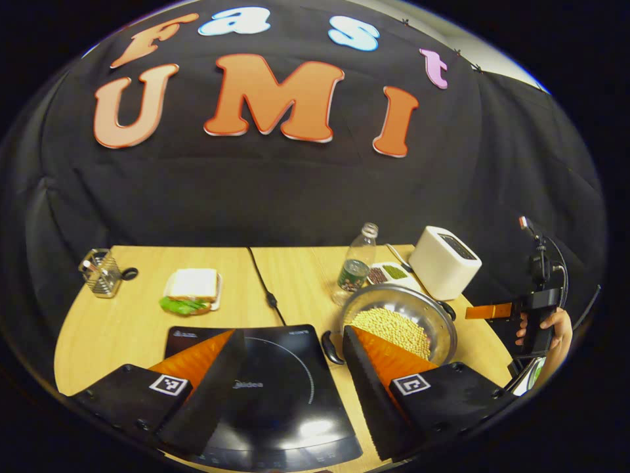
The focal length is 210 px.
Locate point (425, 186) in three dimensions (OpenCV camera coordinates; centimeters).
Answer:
(42.0, -21.0, 69.1)

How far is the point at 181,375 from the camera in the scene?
6.6 centimetres

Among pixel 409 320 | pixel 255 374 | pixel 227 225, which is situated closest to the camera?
pixel 255 374

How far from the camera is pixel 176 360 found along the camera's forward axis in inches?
3.05

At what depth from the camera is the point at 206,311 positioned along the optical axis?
1.202 feet

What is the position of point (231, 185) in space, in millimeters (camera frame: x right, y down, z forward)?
(-226, -160, 527)

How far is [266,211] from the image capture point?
60.9 centimetres

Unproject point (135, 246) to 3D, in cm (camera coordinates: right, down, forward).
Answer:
(-59.4, 3.8, 51.1)

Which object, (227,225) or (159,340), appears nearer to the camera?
(159,340)

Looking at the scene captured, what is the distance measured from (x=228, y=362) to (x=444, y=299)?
0.63 m

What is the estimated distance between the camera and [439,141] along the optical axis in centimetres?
58.0

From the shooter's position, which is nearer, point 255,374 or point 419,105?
point 255,374

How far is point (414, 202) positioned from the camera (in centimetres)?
72.8

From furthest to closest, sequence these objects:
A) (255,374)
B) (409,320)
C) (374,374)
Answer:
(409,320) > (255,374) > (374,374)

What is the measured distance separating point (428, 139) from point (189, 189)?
0.77 m

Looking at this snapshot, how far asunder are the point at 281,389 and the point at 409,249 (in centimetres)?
74.2

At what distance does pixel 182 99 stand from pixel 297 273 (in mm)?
615

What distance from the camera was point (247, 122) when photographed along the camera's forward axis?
431 millimetres

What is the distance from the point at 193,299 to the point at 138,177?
423mm

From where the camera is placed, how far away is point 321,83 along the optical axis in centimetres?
39.5

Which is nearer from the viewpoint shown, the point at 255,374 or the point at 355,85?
the point at 255,374

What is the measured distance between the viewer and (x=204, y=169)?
473 millimetres

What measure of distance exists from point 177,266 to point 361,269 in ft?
1.57
